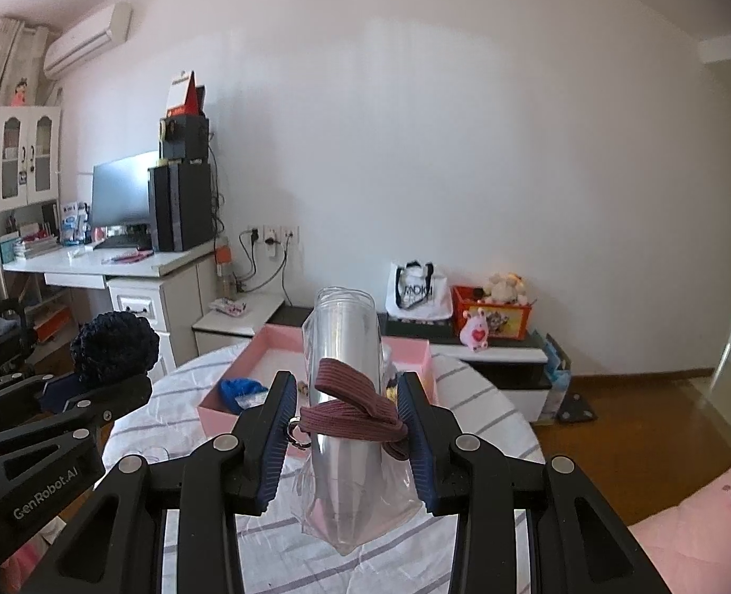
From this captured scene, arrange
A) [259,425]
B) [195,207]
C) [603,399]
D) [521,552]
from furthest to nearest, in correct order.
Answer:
1. [603,399]
2. [195,207]
3. [521,552]
4. [259,425]

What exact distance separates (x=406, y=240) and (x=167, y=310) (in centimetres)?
104.3

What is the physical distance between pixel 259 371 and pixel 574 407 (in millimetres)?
1679

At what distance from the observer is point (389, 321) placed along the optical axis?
4.521ft

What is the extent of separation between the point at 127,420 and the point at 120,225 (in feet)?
4.92

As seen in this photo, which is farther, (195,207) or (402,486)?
(195,207)

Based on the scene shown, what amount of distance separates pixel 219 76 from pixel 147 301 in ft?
3.73

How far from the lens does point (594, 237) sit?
1.36 metres

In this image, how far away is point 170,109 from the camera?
1.06 m

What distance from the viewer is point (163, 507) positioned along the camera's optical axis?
0.06 metres

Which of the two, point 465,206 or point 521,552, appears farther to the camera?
point 465,206

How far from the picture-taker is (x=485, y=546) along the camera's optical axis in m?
0.04

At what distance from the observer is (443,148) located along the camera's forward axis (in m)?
1.30

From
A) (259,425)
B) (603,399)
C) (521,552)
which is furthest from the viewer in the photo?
(603,399)

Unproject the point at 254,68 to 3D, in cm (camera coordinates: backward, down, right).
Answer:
(-120.8, -109.6, -50.6)

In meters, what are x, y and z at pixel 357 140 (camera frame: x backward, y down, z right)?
(-1.308, -0.684, -0.026)

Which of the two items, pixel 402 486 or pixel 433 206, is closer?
pixel 402 486

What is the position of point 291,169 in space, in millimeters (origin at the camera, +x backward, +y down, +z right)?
(-1361, -576, -325)

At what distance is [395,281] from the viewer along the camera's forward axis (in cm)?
140.3

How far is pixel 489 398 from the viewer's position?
457 mm

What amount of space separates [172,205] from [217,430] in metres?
1.12

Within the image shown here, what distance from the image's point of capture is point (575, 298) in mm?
1471

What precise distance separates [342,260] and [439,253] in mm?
445
